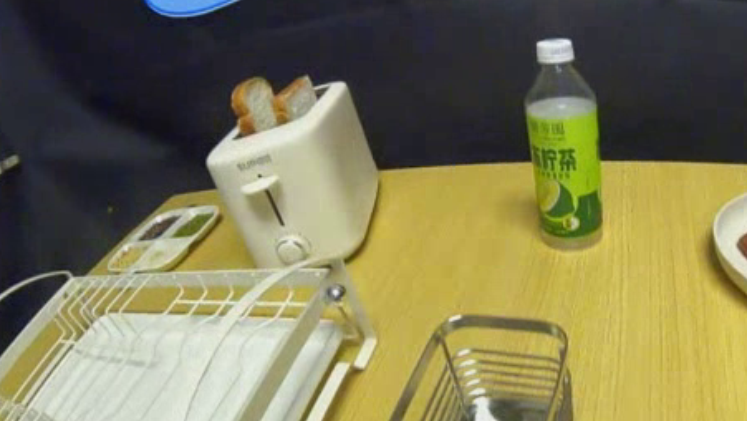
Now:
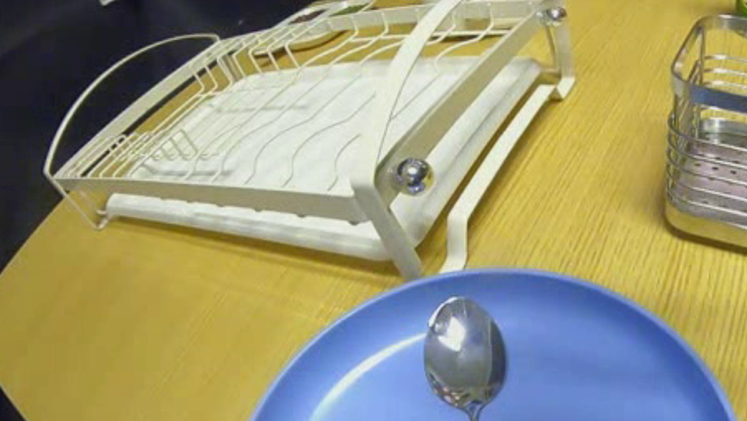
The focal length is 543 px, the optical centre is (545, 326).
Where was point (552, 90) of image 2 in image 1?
[351, 362]
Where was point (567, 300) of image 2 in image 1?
out of view
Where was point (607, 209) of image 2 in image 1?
out of view
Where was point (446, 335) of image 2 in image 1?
out of view
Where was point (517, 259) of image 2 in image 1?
out of view
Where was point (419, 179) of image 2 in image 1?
out of view
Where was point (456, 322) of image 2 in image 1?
out of view
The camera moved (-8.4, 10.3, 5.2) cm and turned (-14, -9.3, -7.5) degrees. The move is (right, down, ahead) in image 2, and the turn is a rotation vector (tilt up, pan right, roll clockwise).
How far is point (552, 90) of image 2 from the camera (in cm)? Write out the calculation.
Same point in image 1: (351, 362)
Lens distortion: too large to triangulate
Depth ≈ 35.4 cm
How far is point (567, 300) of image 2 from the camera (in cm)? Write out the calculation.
Same point in image 1: out of view, so can't triangulate
Depth ≈ 22.9 cm
